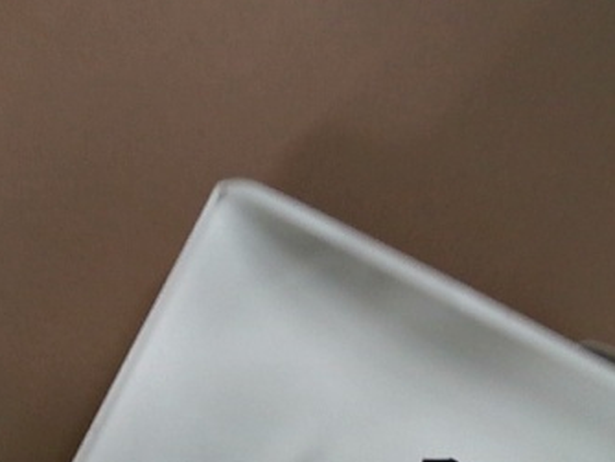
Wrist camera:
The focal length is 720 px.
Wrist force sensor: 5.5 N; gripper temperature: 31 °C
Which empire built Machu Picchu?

The Inca Empire built Machu Picchu.

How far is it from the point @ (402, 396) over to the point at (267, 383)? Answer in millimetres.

Roughly 59 mm in a straight line.

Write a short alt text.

A corner of a white, raised-edge object lies on a plain brown surface.

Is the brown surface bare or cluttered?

mostly bare

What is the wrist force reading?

5.5 N

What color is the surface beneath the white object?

Brown

